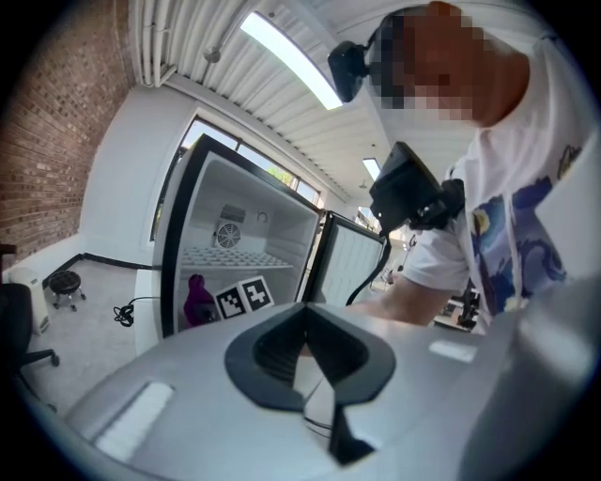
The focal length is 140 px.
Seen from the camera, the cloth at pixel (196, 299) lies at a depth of 10.5in.
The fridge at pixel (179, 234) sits 6.4in from the camera.
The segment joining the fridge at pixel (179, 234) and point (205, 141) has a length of 5.3in.
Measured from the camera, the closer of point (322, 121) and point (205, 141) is point (205, 141).
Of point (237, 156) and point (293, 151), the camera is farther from point (293, 151).
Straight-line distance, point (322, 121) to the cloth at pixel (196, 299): 90.4in.
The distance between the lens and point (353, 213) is 146.7in.
